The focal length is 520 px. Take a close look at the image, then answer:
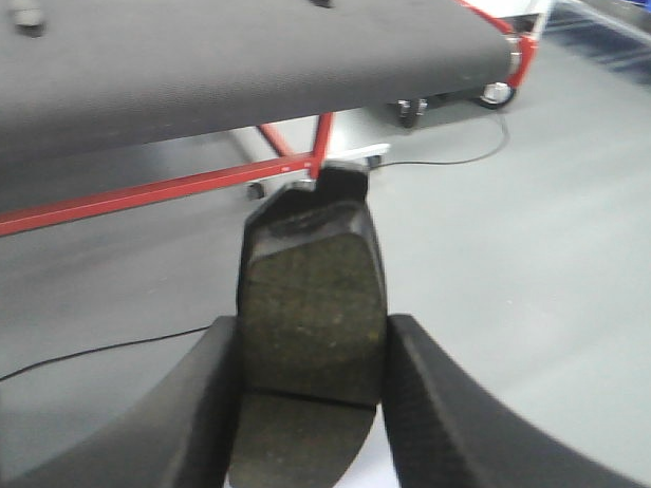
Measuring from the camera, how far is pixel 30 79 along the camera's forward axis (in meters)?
0.636

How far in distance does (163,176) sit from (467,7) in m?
1.146

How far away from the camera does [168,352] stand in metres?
1.289

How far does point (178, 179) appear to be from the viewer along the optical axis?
1.598 metres

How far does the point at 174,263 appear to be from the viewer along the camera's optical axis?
1495 mm

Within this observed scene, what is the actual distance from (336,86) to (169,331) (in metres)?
0.825

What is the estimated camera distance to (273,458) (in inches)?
4.93

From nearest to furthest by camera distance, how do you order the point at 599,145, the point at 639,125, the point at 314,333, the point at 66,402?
the point at 314,333 → the point at 66,402 → the point at 599,145 → the point at 639,125

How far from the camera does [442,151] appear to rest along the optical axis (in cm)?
209.0

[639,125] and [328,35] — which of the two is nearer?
[328,35]

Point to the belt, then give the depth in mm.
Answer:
[201,53], 743 mm

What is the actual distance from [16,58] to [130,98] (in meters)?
0.160

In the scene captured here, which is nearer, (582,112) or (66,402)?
(66,402)

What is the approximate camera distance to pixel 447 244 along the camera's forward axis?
1685 mm

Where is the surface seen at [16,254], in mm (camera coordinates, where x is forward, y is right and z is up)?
(1461, -870, -28)

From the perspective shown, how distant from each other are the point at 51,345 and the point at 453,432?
138.9cm

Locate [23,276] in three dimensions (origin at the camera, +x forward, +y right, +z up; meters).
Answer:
(1.407, -0.817, -0.087)

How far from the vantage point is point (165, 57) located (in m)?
0.719
